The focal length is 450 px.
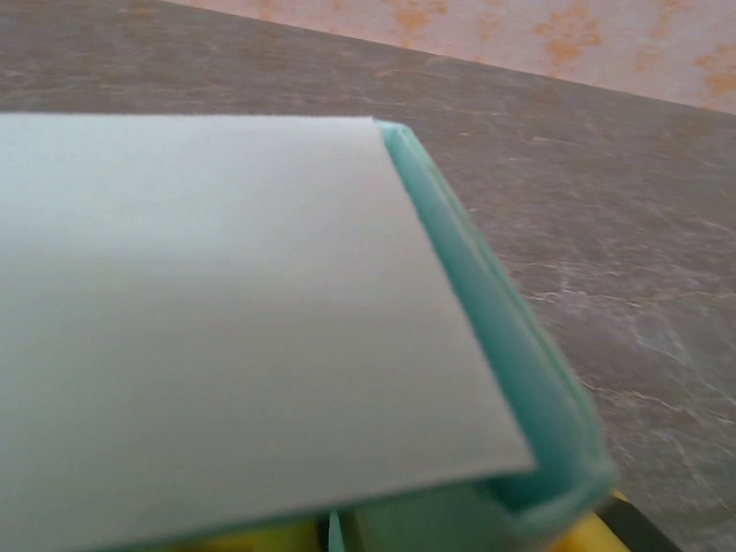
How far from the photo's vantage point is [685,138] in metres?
0.35

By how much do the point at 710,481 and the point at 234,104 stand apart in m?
0.30

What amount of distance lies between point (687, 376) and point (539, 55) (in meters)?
0.35

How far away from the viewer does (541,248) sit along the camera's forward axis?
0.21 m

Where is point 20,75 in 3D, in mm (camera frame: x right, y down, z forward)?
(-219, -122, 277)

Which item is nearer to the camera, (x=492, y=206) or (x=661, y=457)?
(x=661, y=457)

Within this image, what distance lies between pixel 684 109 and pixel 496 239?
31.9 cm

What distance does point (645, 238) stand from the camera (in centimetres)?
23.2

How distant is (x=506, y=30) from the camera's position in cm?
40.9

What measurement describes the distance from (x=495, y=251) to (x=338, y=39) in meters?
0.31

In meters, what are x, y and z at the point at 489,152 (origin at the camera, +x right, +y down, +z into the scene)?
(0.073, -0.075, 0.282)

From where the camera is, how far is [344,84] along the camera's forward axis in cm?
33.6

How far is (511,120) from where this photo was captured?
326 mm

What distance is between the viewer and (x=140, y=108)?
0.27 meters

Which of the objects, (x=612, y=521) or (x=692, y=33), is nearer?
(x=612, y=521)

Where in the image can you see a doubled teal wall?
[518,346]

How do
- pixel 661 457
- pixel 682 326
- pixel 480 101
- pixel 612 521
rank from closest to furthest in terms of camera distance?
pixel 612 521
pixel 661 457
pixel 682 326
pixel 480 101

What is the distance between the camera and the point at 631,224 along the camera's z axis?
24.0 cm
